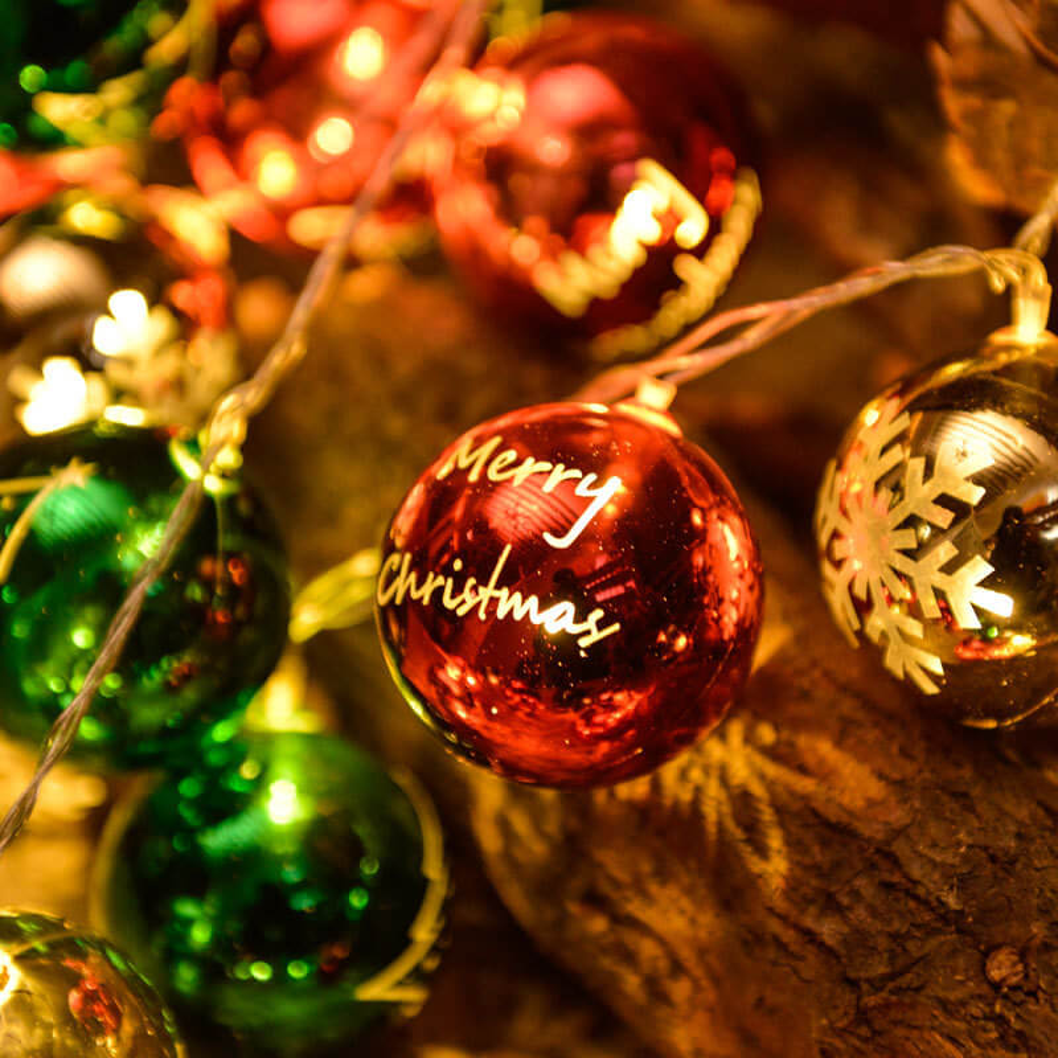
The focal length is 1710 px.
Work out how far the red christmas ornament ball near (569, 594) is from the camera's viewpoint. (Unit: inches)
9.7in.

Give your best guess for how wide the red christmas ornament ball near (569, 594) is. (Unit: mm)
57mm.

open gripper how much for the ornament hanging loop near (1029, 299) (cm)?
0.6cm.

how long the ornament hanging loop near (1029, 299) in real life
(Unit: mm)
14mm.

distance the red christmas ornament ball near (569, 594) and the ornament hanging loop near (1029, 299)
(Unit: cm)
8.9cm.

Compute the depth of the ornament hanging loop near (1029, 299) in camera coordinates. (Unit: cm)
27.0cm.

